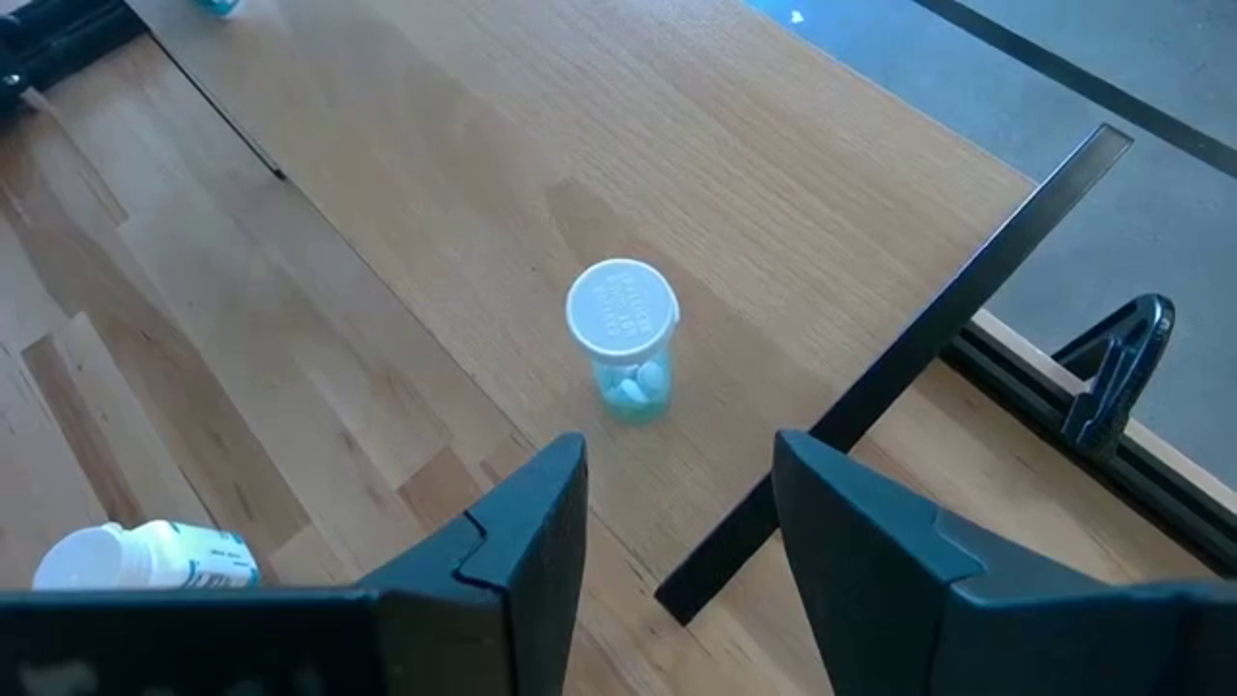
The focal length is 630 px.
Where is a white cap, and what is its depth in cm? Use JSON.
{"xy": [623, 308], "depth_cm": 15.3}
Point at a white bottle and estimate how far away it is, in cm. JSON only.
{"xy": [145, 557], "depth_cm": 27.2}
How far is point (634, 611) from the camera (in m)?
0.32
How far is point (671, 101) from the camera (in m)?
0.26
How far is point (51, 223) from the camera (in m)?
0.44
